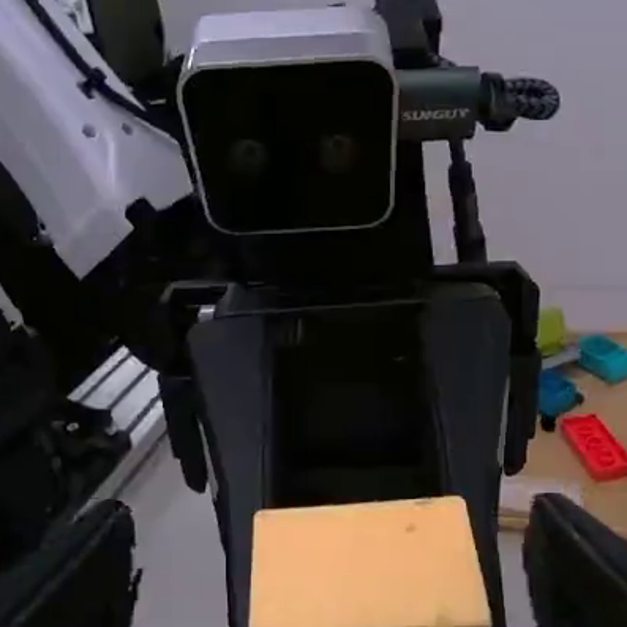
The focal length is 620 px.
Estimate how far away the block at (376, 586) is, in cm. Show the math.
Physical size ~ 3.1 cm
Edges: (251, 586), (484, 586)
Size in pixels = 484 - 251 = 233 px
Depth = focal length * physical size / size in pixels = 620 * 3.1 / 233 = 8.2 cm
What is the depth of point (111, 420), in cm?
55.3
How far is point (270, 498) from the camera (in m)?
0.112
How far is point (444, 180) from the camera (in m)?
0.747
